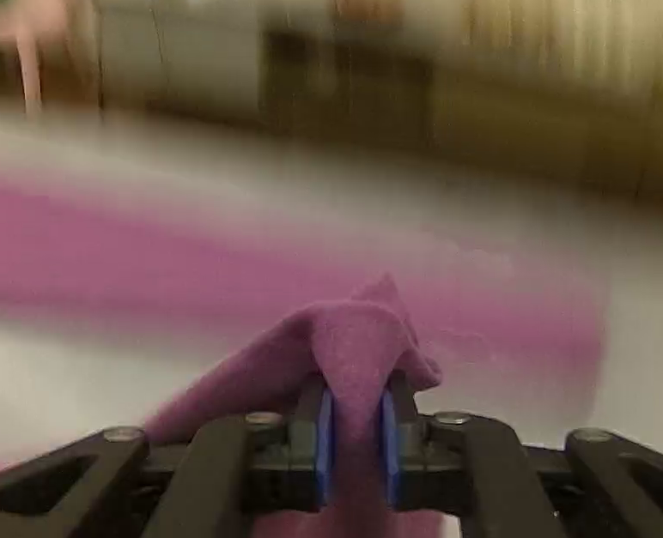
In this picture, how far from the camera is point (248, 8)? I need it in m. A rough figure will do. Reply in plain English. -> Estimated at 1.7 m.
Which of point (489, 82) or point (189, 277) is the shorter distance from the camera? Reply in plain English. -> Point (189, 277) is nearer.
As seen in the photo, which lies farther from the camera: point (580, 50) or point (83, 73)? Reply in plain English. -> Looks like point (83, 73).
Which one is less deep in the scene, point (455, 208) or point (662, 71)? Reply in plain English. -> The nearer one is point (455, 208).
Give an estimate of the distance between point (248, 8) and point (580, 50). I need it in m. A rough figure will do. Reply in plain English. -> ~0.9 m
So how far is point (662, 71) from point (83, 73)? I need it in m. A rough figure will do. Reply in plain English. -> 1.9 m or so.
